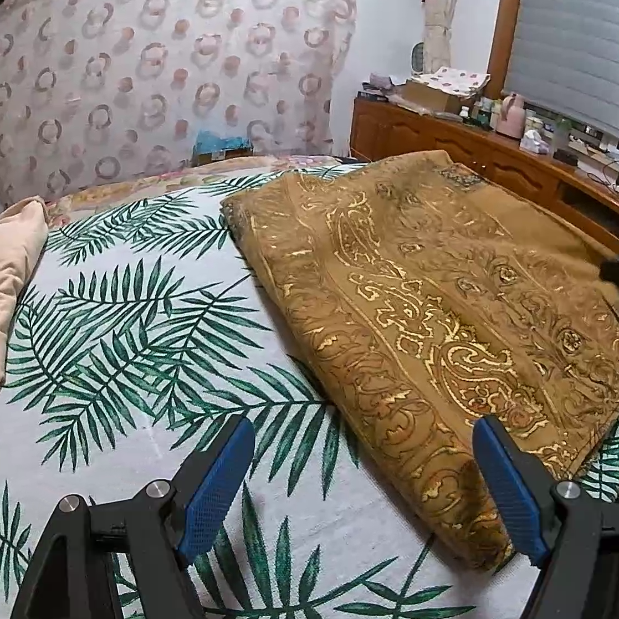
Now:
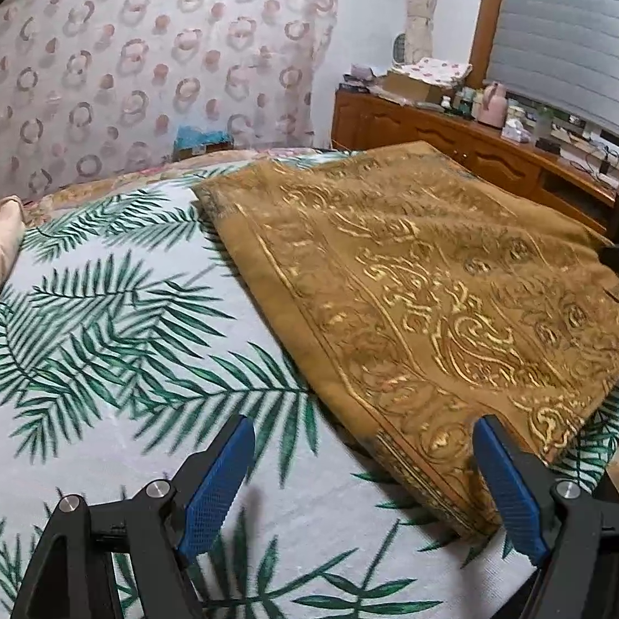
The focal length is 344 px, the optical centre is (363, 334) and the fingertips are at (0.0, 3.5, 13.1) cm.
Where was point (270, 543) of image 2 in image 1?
[313, 553]
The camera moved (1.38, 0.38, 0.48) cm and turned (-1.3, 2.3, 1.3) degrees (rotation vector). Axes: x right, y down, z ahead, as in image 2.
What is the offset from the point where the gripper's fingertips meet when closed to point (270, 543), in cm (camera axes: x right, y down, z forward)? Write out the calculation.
In image 1: (313, 553)
Lens distortion: too large to triangulate
Depth by eye ≈ 11.7 cm
Right of the camera ≈ -3.7 cm
Down from the camera ≈ 8.5 cm
Offset = (right, down, depth) - fingertips = (-3.7, 8.5, 11.7) - (0.0, 3.5, 13.1) = (-3.7, 5.0, -1.4) cm
Between the fingers? no
